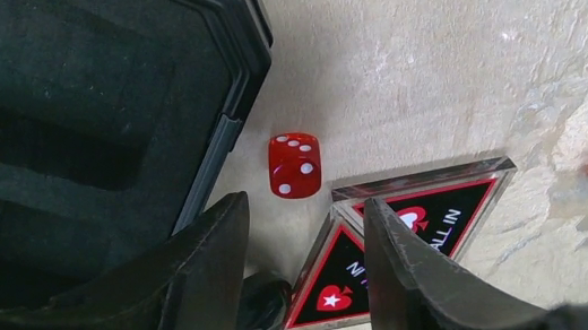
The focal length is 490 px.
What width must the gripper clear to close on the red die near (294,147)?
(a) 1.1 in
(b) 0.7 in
b
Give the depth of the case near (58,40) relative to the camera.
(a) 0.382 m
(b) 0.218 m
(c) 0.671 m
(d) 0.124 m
d
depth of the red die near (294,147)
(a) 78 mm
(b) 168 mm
b
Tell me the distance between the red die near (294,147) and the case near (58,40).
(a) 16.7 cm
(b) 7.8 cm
b
